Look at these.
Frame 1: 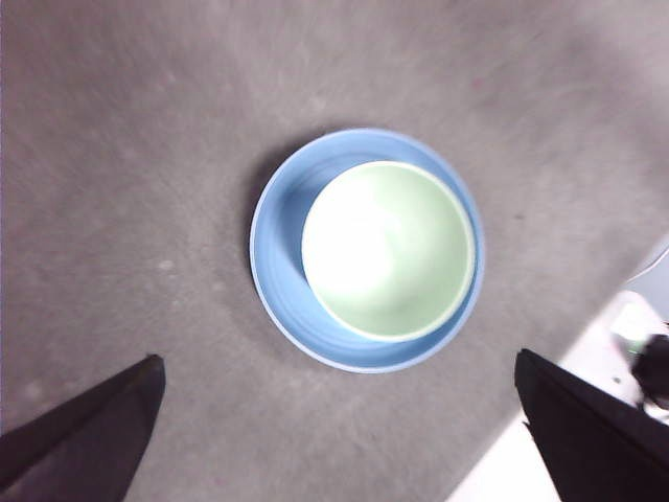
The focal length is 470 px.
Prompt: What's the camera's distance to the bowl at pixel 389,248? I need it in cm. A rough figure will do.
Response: 41 cm

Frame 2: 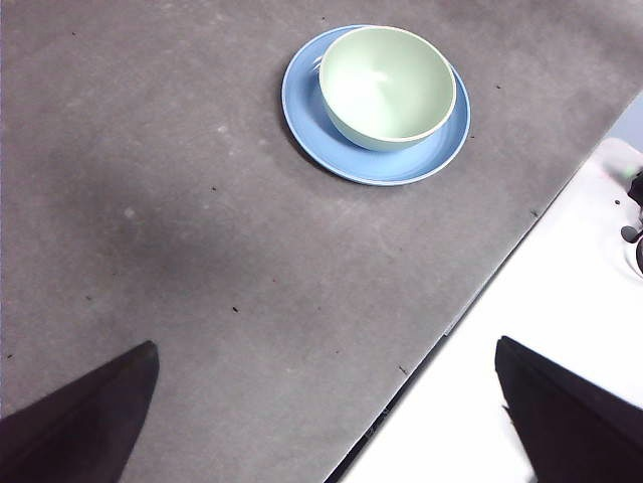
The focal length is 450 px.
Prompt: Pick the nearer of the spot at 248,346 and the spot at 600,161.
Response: The spot at 248,346

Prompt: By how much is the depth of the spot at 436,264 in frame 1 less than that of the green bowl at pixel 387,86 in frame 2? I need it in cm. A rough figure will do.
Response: 11 cm

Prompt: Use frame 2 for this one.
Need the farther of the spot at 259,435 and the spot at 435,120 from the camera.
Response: The spot at 435,120

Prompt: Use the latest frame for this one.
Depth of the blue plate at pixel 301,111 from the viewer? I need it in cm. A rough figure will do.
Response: 48 cm

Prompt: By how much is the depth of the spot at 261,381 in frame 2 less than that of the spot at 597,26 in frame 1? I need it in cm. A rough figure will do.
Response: 11 cm

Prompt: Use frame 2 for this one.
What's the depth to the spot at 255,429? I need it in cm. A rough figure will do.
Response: 37 cm

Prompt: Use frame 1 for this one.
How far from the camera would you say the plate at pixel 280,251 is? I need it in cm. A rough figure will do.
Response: 39 cm

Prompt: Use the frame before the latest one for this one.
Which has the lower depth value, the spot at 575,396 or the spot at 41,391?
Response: The spot at 575,396

